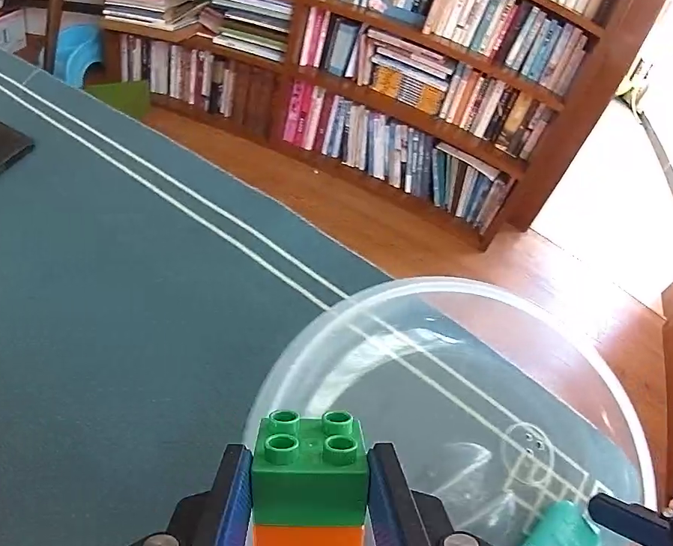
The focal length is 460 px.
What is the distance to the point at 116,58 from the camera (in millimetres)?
1593

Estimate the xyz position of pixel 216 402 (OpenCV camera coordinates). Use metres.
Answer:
(-0.059, 0.063, 0.215)

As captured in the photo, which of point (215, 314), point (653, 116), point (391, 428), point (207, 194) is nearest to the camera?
point (391, 428)

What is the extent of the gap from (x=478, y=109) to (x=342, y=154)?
0.495 m

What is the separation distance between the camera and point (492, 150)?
51.17 inches

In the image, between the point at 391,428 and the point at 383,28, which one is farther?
the point at 383,28

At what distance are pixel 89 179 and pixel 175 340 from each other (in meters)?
0.156

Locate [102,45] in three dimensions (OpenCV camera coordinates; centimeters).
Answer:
(-95.8, -101.3, 161.1)

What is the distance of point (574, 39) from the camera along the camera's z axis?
39.02 inches

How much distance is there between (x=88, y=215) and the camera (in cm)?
27.6

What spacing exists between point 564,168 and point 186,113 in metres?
1.371

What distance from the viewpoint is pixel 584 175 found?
7.100 ft

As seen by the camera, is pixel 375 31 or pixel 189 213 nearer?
pixel 189 213

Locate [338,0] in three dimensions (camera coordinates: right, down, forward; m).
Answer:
(0.019, -0.811, 1.191)

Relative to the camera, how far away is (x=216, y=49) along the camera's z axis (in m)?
1.394

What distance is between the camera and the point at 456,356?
0.261 metres

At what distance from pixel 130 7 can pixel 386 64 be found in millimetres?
923

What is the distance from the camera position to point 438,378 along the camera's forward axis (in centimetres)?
24.9

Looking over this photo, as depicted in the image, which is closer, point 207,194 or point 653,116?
point 207,194

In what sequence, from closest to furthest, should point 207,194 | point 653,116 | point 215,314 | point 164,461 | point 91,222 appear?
point 164,461
point 215,314
point 91,222
point 207,194
point 653,116

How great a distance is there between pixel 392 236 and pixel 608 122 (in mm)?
2699

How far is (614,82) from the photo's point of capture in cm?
111.7

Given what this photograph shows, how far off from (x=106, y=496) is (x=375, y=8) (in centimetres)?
135.3
